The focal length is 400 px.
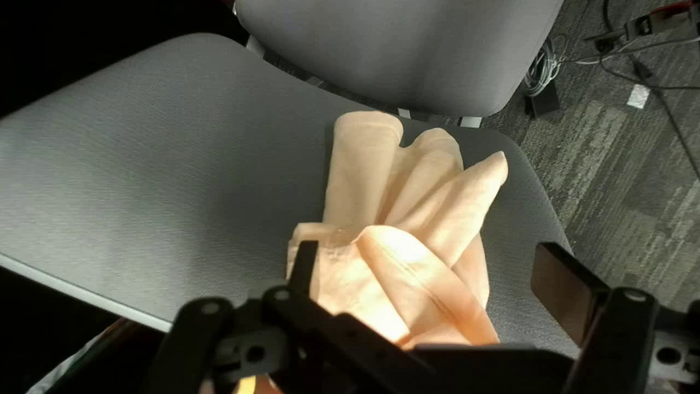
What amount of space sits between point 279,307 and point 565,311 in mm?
97

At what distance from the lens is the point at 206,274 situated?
243mm

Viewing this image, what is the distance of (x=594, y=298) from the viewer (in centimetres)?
12.3

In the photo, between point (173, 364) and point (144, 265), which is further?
point (144, 265)

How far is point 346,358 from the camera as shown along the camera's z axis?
8.3 centimetres

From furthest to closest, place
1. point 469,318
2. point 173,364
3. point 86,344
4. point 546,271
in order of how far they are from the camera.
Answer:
point 86,344, point 469,318, point 546,271, point 173,364

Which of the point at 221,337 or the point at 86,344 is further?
the point at 86,344

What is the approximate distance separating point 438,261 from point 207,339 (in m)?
0.159

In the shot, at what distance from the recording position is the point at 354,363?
0.081 meters

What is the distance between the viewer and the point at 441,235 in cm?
24.7

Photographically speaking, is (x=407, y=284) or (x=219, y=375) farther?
(x=407, y=284)

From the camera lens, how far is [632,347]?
8.7cm

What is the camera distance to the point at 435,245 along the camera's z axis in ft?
0.799

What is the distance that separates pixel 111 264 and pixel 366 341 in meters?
0.200

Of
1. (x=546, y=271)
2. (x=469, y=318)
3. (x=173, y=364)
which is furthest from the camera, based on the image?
(x=469, y=318)

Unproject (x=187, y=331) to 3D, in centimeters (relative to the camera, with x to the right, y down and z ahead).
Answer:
(-4.0, 3.2, 9.8)

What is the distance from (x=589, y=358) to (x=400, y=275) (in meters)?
0.145

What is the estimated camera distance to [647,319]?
0.333ft

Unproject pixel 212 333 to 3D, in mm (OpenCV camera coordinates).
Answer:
(-34, 32, 97)

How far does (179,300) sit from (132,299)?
0.025 m

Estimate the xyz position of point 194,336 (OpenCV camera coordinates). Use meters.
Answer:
(-0.038, 0.033, 0.096)

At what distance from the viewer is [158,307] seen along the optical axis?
0.753 ft

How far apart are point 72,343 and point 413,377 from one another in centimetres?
89.5
